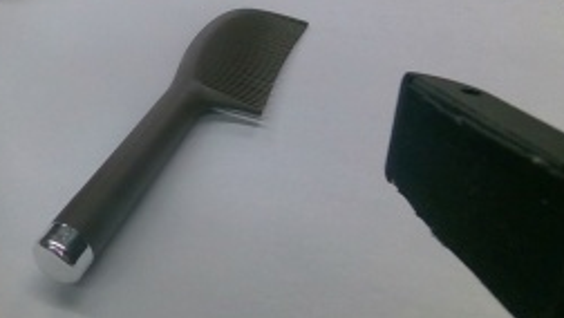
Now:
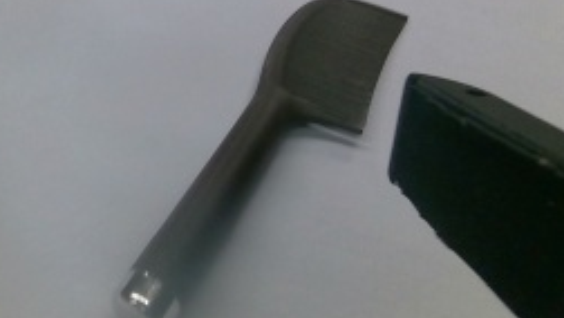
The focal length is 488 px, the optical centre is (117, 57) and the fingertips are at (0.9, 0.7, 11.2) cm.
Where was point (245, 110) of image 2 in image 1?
[160, 98]
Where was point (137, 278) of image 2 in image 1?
[56, 229]
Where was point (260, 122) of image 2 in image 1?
[172, 106]
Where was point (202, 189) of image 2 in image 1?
[117, 160]
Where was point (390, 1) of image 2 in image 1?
[295, 11]
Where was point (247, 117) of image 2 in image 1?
[162, 103]
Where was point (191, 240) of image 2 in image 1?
[105, 199]
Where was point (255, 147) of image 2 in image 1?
[167, 126]
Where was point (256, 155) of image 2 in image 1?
[168, 133]
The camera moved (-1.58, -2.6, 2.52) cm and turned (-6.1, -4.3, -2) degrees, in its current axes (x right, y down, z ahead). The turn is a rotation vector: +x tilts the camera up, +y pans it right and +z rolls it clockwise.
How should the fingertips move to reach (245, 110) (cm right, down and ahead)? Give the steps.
Match in image 1: (160, 98)
Lens distortion: small
Without the rotation = (160, 98) rotated by (6.1, 4.3, 2) degrees = (196, 48)
Shift in y = 48 - 110 = -62 px
Pixels from centre = 48 - 57 = -9 px
Depth = (focal length * move down - pixels from centre * move ahead) / shift = (488 * (-2.6) - (-9) * 2.52) / (-62) = (-1268.8 - (-22.68)) / (-62) = -1246.12 / (-62) = 20.1 cm
Right of the camera = (x - centre x) * depth / focal length = (245 - 117) * 20.1 / 488 = 5.3 cm
Down from the camera = (y - centre y) * depth / focal length = (110 - 57) * 20.1 / 488 = 2.2 cm
Offset = (right, down, depth) - fingertips = (5.3, 2.2, 20.1) - (0.9, 0.7, 11.2) = (4.4, 1.5, 8.9) cm
Between the fingers? no
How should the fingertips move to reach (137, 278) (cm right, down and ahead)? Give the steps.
Match in image 1: (56, 229)
Lens distortion: small
Without the rotation = (56, 229) rotated by (6.1, 4.3, 2) degrees = (89, 170)
Shift in y = 170 - 278 = -108 px
Pixels from centre = 170 - 57 = 113 px
Depth = (focal length * move down - pixels from centre * move ahead) / shift = (488 * (-2.6) - 113 * 2.52) / (-108) = (-1268.8 - 284.76) / (-108) = -1553.56 / (-108) = 14.4 cm
Right of the camera = (x - centre x) * depth / focal length = (137 - 117) * 14.4 / 488 = 0.6 cm
Down from the camera = (y - centre y) * depth / focal length = (278 - 57) * 14.4 / 488 = 6.5 cm
Offset = (right, down, depth) - fingertips = (0.6, 6.5, 14.4) - (0.9, 0.7, 11.2) = (-0.3, 5.8, 3.2) cm
Between the fingers? no
